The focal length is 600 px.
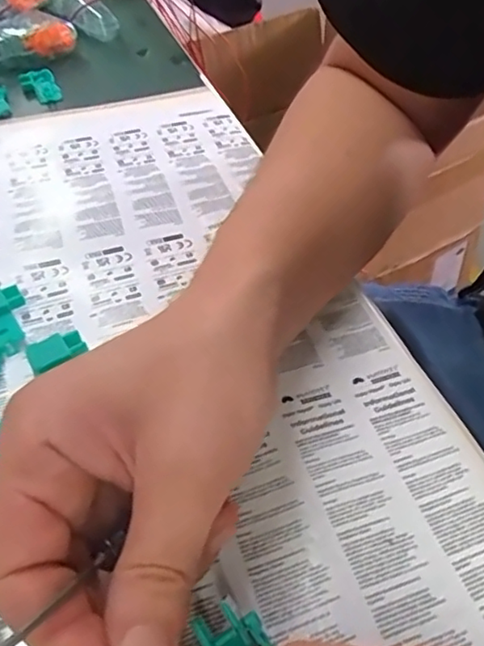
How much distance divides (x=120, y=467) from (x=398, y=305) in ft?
0.889

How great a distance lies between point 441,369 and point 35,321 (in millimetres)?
230

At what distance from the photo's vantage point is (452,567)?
21.7 cm

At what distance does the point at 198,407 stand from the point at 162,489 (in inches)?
0.96

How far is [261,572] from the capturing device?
21.9cm

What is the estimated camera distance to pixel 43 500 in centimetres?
17.2

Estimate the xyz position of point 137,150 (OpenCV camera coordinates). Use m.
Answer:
(-0.073, -0.121, 0.417)

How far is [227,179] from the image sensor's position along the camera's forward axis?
390 mm

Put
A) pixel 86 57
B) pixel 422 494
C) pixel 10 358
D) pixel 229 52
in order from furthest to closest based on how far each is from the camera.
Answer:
pixel 229 52 → pixel 86 57 → pixel 10 358 → pixel 422 494

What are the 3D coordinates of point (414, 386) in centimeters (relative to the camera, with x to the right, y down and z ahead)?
(7.9, 2.9, 27.2)

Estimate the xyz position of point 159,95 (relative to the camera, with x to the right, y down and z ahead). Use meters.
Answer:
(-0.067, -0.185, 0.477)

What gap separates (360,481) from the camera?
24.1cm

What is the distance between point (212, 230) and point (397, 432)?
163 millimetres

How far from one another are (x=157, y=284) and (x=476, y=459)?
177 mm

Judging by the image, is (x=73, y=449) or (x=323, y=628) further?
(x=323, y=628)

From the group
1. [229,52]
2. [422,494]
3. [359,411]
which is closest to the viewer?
[422,494]

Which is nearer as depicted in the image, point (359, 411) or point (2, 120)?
point (359, 411)

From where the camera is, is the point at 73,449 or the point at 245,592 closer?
the point at 73,449

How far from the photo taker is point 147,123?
0.441m

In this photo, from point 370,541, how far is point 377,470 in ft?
0.098

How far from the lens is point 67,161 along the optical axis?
40.7 centimetres

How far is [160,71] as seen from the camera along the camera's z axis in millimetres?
510

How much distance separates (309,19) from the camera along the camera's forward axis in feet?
3.388
